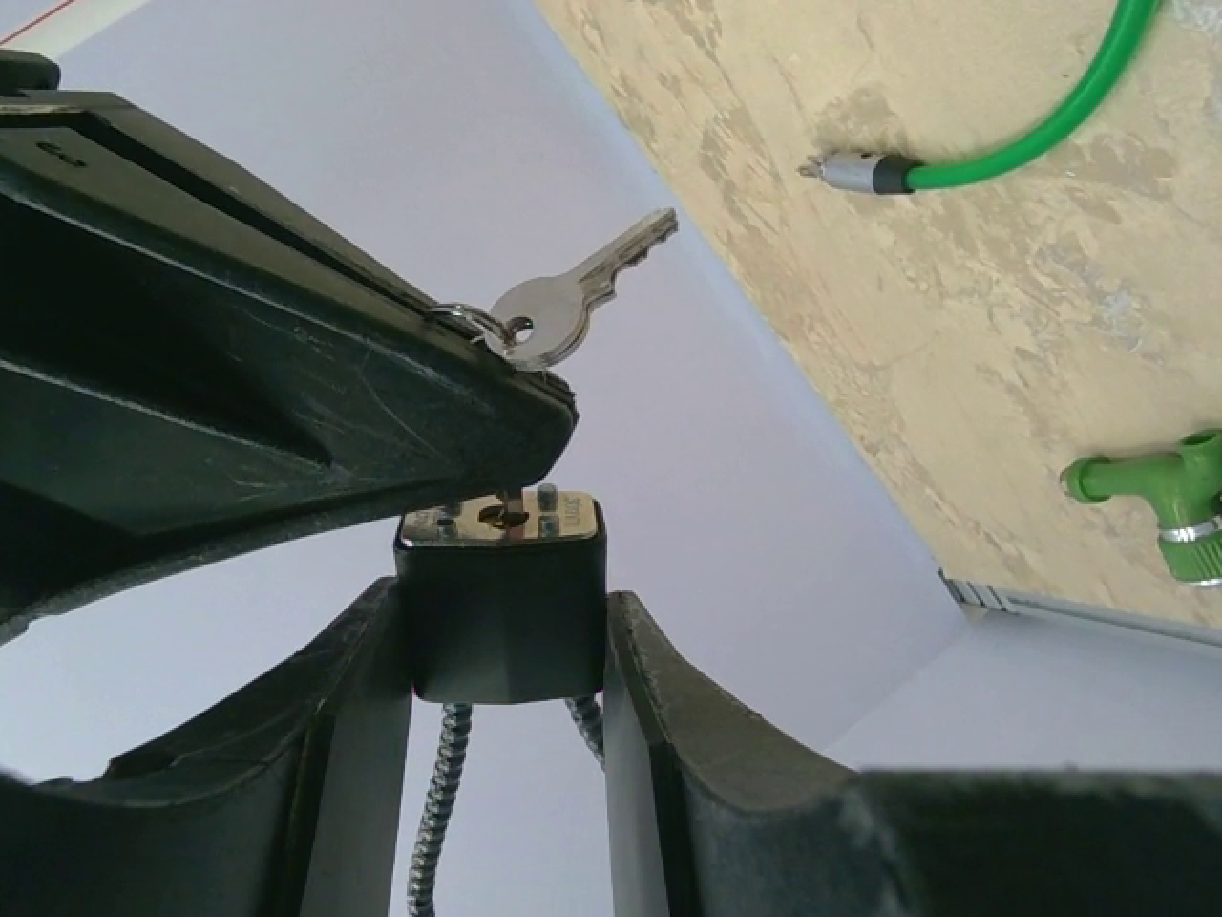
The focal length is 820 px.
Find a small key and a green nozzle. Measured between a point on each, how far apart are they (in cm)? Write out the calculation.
Small key: pixel (545, 310), depth ≈ 12.3 cm
Green nozzle: pixel (1180, 478), depth ≈ 41.0 cm
Offset in the image plane ≈ 31.9 cm
Depth offset = 41.0 - 12.3 = 28.7 cm
Total distance = √(offset in the image plane² + depth offset²) = √(31.9² + 28.7²) = 42.9 cm
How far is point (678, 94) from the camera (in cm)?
61.7
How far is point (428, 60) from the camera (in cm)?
74.7
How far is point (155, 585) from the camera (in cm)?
69.1
